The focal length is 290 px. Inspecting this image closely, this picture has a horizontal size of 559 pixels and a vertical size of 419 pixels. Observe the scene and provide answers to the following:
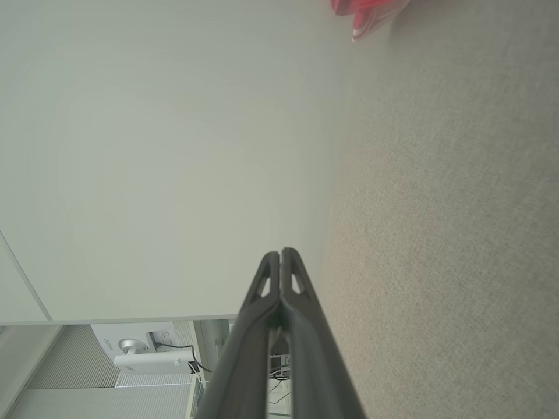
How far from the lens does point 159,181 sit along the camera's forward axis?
0.786 metres

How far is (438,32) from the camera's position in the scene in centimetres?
19.5

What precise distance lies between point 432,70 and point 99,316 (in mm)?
1193

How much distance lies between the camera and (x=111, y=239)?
853 millimetres

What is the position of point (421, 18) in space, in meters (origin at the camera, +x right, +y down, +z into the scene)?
(0.103, -0.138, 0.216)

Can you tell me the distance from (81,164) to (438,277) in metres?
0.850

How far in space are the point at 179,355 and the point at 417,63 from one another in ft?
4.774

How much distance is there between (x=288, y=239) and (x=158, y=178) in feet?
1.366

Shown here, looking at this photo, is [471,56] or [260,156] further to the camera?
[260,156]

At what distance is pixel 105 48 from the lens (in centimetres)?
64.1

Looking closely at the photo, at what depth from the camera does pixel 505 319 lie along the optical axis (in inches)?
5.50

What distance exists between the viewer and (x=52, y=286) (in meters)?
0.911

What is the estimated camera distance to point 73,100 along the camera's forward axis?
679mm

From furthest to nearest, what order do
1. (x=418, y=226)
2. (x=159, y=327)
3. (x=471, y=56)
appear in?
(x=159, y=327) → (x=418, y=226) → (x=471, y=56)

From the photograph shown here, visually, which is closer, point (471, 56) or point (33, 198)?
point (471, 56)

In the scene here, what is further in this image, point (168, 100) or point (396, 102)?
point (168, 100)

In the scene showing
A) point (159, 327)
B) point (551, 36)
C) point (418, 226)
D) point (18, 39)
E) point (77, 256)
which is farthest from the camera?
point (159, 327)

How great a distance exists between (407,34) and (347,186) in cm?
17.7

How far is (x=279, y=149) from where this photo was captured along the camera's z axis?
773 mm

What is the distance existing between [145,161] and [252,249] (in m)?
0.396

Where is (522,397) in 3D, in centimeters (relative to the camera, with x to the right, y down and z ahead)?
(12.1, 9.4, 13.1)

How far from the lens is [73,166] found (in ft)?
2.446

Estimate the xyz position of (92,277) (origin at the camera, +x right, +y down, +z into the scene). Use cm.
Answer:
(-61.1, 22.4, 91.2)
